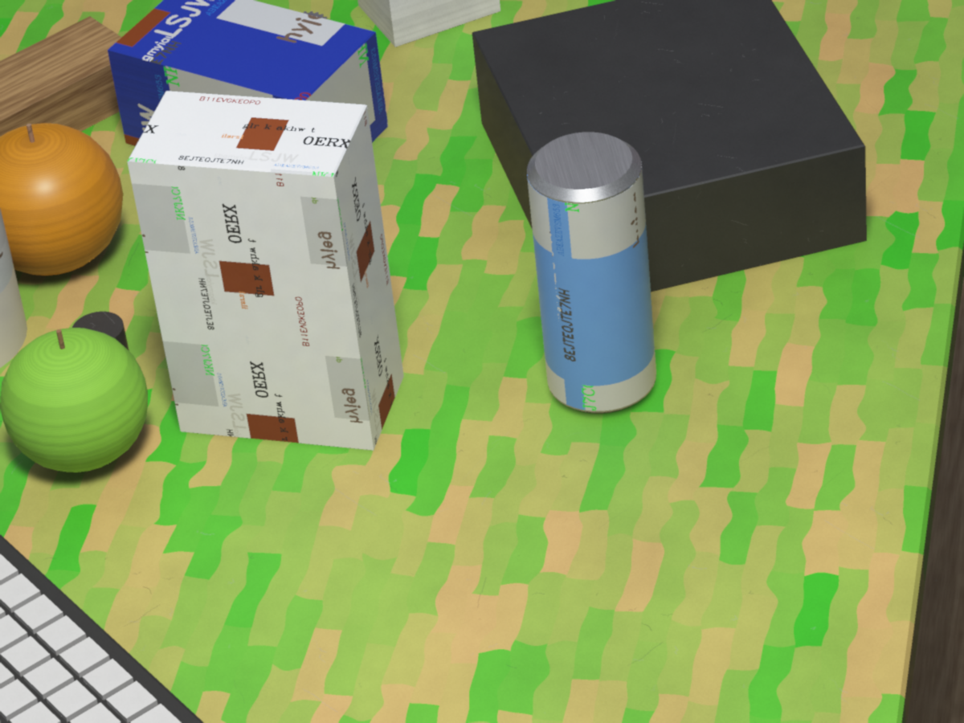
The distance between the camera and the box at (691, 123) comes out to 1.6 m.
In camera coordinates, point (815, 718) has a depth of 1.3 m.
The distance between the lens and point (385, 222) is 1.6 m.
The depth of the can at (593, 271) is 1.5 m.
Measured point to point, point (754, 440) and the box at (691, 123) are 0.2 m apart.
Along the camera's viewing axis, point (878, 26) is 1.7 m out.
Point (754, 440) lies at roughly 1.5 m from the camera.
